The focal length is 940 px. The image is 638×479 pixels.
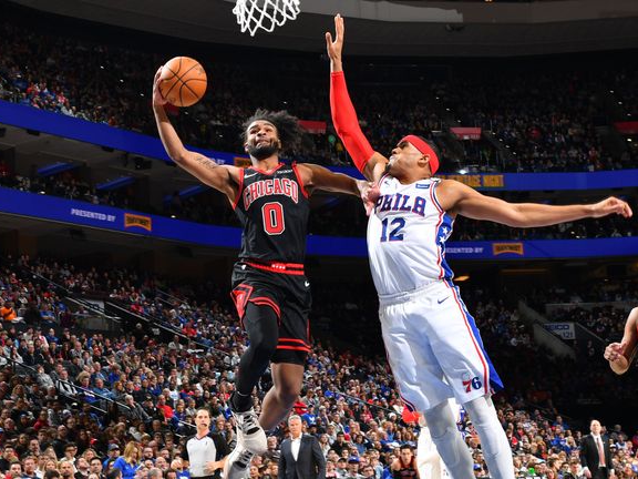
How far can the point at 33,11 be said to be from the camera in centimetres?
3646

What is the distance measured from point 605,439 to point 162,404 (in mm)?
8734

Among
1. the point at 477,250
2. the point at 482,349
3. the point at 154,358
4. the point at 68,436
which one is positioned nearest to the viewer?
the point at 482,349

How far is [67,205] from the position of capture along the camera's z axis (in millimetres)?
29767

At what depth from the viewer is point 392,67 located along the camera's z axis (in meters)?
43.3

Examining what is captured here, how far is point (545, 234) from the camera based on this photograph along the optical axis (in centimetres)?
3769

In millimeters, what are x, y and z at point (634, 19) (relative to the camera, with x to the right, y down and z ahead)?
(13418, -9363, 39944)

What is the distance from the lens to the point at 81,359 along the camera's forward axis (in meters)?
20.6

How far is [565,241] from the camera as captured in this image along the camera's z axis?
1480 inches

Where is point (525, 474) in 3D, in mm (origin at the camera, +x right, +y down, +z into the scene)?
(4398, 4988, 20021)

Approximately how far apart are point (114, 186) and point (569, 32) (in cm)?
2074

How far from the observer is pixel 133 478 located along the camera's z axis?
47.8ft

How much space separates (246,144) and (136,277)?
2561cm

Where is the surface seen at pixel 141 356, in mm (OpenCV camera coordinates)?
(-4278, 2813, 22830)

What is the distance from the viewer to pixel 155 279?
111 feet

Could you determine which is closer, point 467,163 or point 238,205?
point 238,205

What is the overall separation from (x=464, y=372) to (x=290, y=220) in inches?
82.3

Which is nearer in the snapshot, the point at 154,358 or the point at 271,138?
the point at 271,138

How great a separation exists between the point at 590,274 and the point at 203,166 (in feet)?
124

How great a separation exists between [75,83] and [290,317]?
2789 cm

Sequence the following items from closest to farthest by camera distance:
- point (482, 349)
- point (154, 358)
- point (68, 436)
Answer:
point (482, 349)
point (68, 436)
point (154, 358)

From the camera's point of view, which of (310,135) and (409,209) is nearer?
(409,209)

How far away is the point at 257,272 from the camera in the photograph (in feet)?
24.3
